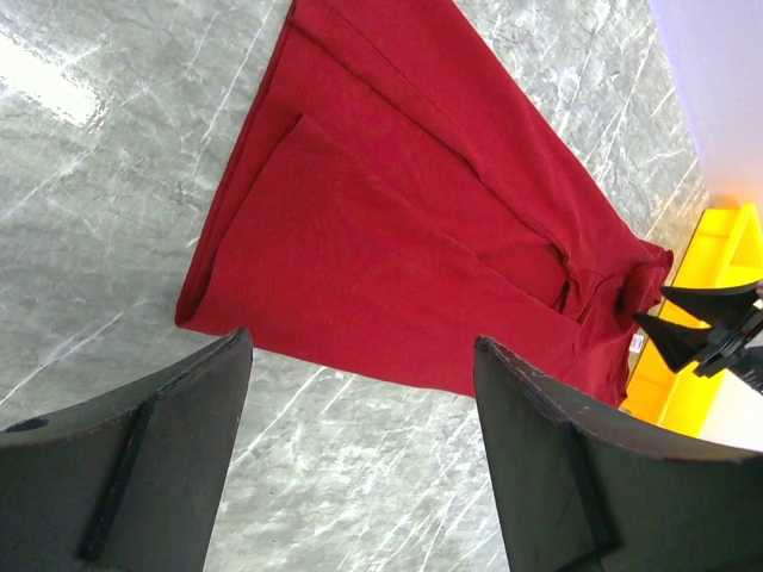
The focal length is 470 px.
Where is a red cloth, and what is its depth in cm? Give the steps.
Pixel: (403, 215)
Endpoints: (398, 382), (487, 49)
Apparent span = sqrt((487 - 398)^2 + (382 - 49)^2) = 345 px
Real span ≈ 26.8 cm
Distance = focal length * real span / apparent span = 470 * 26.8 / 345 = 36.5 cm
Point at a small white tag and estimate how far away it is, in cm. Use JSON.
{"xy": [637, 344], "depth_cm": 66.3}
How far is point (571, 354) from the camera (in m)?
0.535
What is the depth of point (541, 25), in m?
0.396
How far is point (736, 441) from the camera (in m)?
0.795
